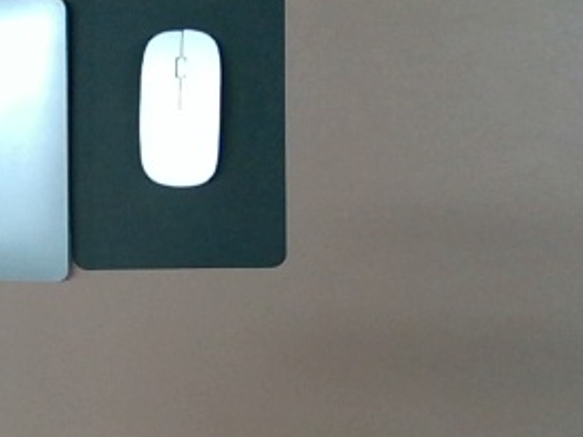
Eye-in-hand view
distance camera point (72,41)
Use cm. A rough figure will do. Maybe 60 cm.
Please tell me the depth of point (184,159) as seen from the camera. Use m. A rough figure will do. About 0.60 m.
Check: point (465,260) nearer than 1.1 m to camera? Yes
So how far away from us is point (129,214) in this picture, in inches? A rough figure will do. It's about 24 in away.
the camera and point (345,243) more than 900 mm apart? No
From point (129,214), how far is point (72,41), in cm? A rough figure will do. Approximately 14 cm.
